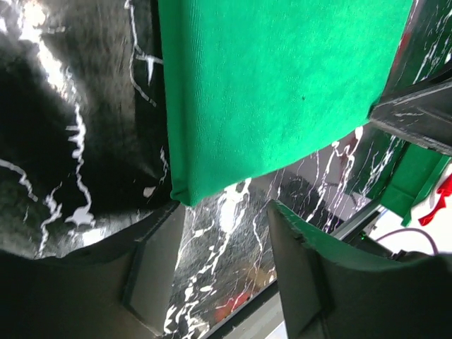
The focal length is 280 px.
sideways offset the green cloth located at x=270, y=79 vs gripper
22 mm right.
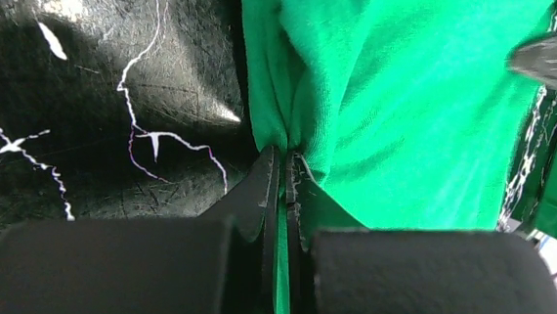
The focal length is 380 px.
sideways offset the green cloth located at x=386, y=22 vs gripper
39 mm right.
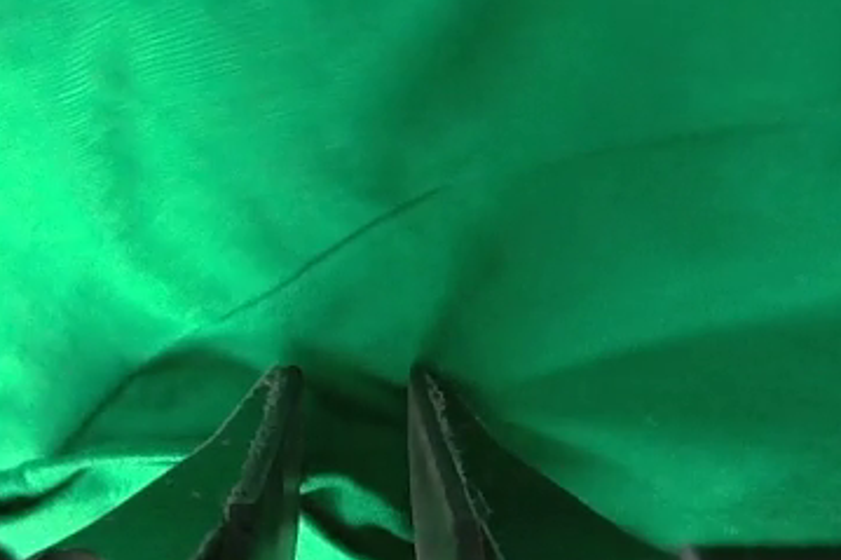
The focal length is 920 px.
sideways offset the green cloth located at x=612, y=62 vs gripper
31 mm right.
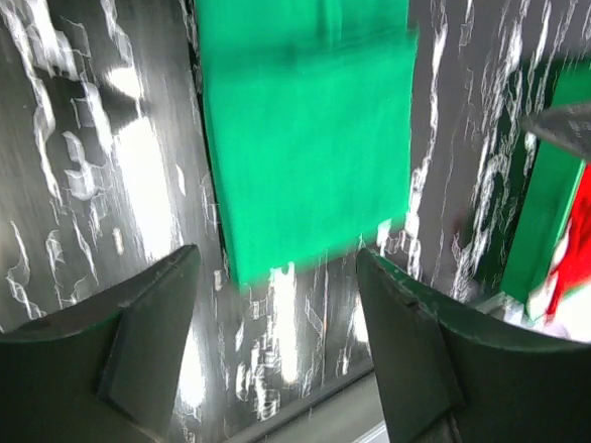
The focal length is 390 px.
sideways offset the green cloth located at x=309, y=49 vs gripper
19 mm right.
